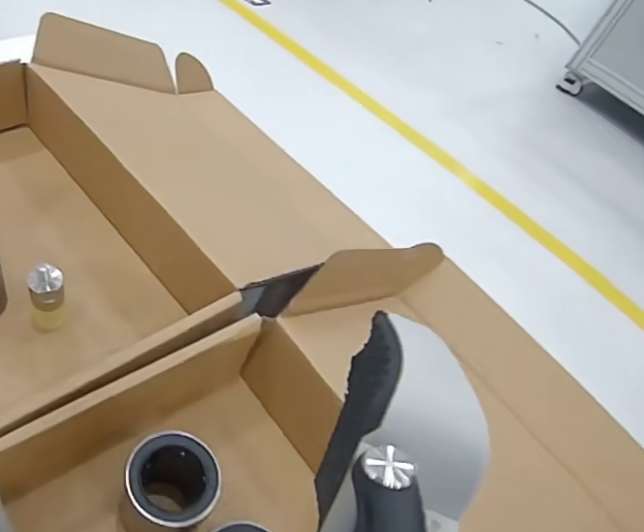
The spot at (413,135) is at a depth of 202.9cm.
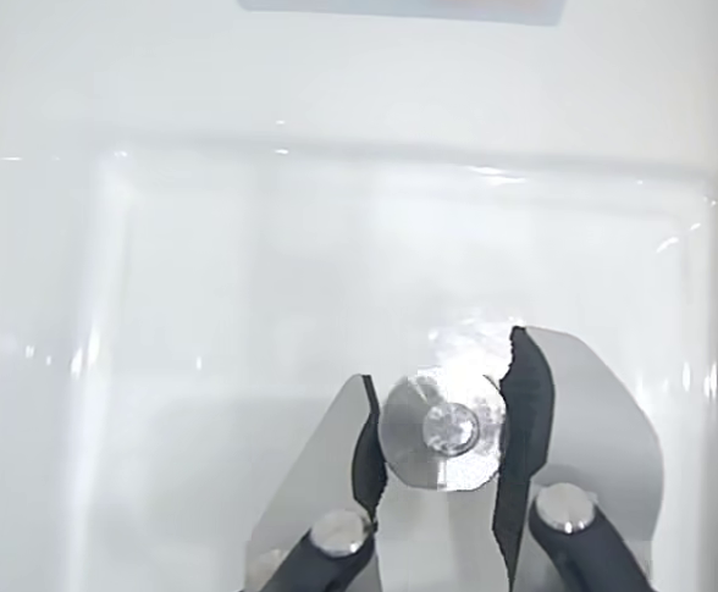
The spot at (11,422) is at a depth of 16.5cm.
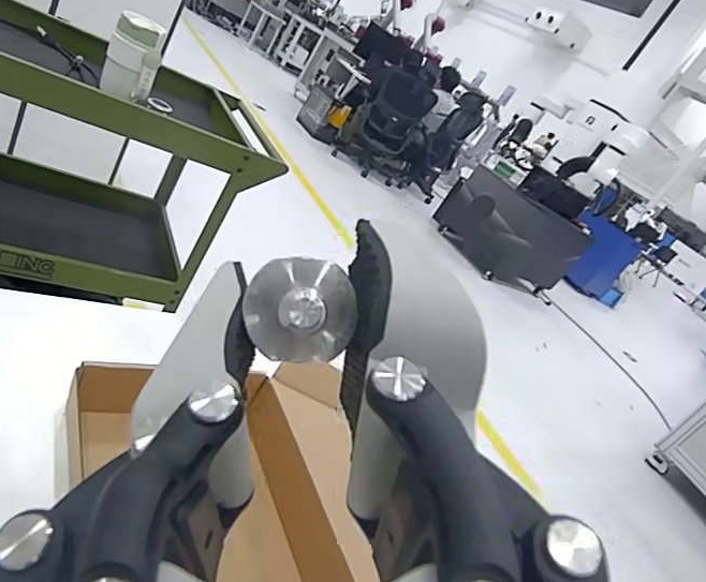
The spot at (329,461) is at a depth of 57.4cm.
